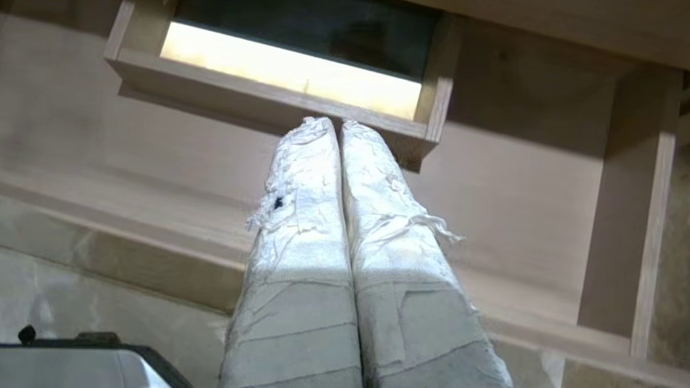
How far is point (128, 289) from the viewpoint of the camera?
3.026 ft

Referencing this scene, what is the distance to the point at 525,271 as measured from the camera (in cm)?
77.0

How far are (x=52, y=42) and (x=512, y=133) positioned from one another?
67.1 cm

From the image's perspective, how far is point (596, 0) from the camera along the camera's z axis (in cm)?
53.2

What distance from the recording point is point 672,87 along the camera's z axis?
705mm

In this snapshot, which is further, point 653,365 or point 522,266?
point 522,266

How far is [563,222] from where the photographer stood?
2.578 feet

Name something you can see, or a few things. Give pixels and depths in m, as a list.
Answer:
- open drawer [70,118]: 0.717 m

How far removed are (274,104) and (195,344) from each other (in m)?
0.491

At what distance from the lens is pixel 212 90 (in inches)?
25.56

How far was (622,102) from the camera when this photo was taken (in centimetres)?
79.4

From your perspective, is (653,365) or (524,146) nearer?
(653,365)

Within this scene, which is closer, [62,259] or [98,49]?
[98,49]

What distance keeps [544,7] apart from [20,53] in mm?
682

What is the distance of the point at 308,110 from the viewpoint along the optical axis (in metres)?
0.640

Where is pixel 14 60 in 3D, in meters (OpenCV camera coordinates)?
(-0.471, -0.190, 0.718)

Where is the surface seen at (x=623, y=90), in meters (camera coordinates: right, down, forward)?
(0.387, -0.147, 0.796)

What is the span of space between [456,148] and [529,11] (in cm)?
24.6
